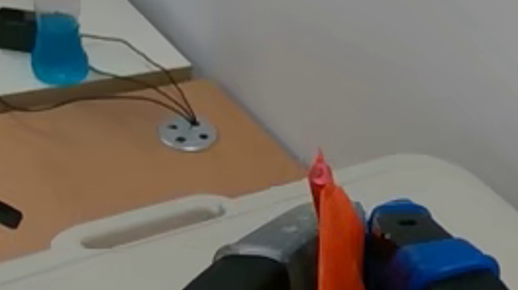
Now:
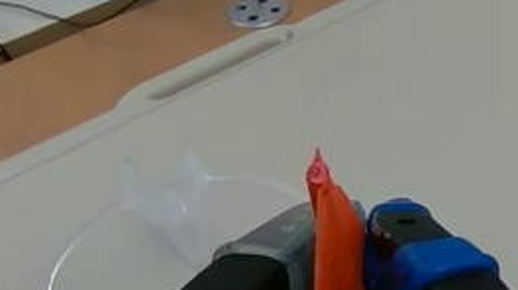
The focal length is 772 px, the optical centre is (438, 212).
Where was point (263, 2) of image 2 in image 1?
[194, 127]
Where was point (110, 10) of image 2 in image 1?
[45, 101]
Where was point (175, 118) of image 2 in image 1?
[105, 271]
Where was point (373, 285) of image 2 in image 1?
on the gripper
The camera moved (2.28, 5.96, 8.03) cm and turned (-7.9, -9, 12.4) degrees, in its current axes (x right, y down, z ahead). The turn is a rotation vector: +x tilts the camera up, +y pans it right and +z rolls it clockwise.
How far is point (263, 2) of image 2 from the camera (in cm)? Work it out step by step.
Match in image 1: (194, 127)
Lens distortion: small
Corrected for the turn = (194, 127) rotated by (7.9, 9, -12.4) degrees = (294, 64)
Parallax in y = 64 − 2 = 62 px
Pixels from centre = 64 − 212 = -148 px
Depth = (focal length × move down − pixels from centre × move ahead) / parallax = (772 × 5.96 − (-148) × 8.03) / 62 = (4601.12 − (-1188.44)) / 62 = 5789.56 / 62 = 93.4 cm
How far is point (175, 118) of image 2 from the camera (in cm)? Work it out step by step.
Match in image 1: (105, 271)
Lens distortion: small
Corrected for the turn = (105, 271) rotated by (7.9, 9, -12.4) degrees = (249, 218)
Parallax in y = 218 − 118 = 100 px
Pixels from centre = 218 − 212 = 6 px
Depth = (focal length × move down − pixels from centre × move ahead) / parallax = (772 × 5.96 − 6 × 8.03) / 100 = (4601.12 − 48.18) / 100 = 4552.94 / 100 = 45.5 cm
